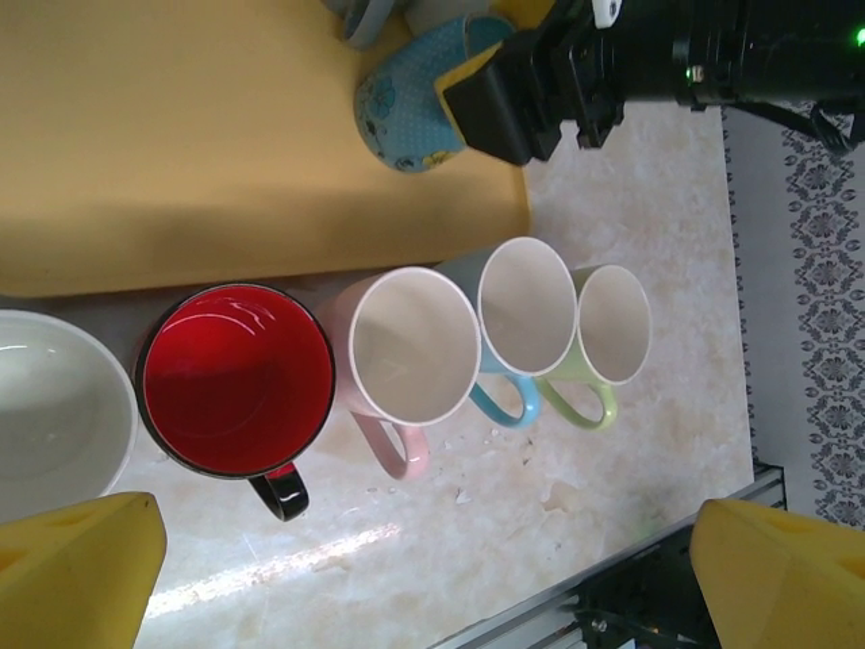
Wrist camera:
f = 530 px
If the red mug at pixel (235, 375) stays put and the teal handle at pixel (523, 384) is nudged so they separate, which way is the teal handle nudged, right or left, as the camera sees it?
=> right
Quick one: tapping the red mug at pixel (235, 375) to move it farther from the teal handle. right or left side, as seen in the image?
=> right
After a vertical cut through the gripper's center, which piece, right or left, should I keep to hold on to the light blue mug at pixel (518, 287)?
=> right
